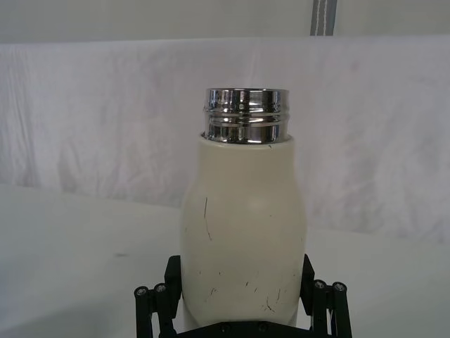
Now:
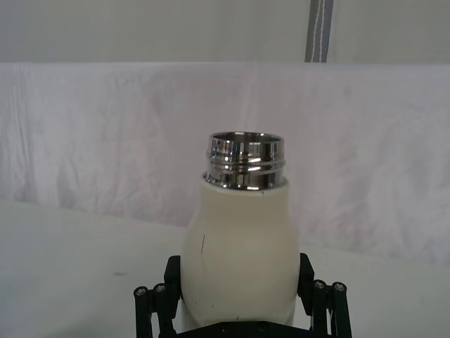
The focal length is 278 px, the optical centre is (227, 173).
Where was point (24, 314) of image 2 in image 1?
[25, 293]
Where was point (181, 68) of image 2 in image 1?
[181, 45]
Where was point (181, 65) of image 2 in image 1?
[181, 42]
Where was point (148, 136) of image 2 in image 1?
[149, 118]
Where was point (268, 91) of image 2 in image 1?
[271, 67]
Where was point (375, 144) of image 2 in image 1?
[383, 121]
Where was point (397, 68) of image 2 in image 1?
[408, 39]
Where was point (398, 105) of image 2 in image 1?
[408, 80]
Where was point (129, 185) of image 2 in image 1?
[131, 168]
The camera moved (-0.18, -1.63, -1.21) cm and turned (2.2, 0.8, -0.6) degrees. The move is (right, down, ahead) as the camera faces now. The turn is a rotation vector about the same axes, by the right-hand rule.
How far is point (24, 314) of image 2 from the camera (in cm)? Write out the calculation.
Match in image 1: (25, 293)
Lens distortion: small
Without the rotation = (25, 293) rotated by (-2.2, -0.8, 0.6) degrees = (14, 305)
Shift in x = 14 - 24 = -10 px
Pixels from centre = 14 - 227 = -213 px
Depth = (focal length · move right - pixels from centre · move ahead) / shift = (278 · (-0.18) - (-213) · (-1.21)) / (-10) = (-50.04 - 257.73) / (-10) = -307.77 / (-10) = 30.8 cm
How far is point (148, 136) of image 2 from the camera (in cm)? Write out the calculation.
Match in image 1: (149, 118)
Lens distortion: small
Without the rotation = (149, 118) rotated by (-2.2, -0.8, 0.6) degrees = (146, 128)
Shift in y = 128 - 136 = -8 px, too small to triangulate
Estimated depth ≈ 56.8 cm
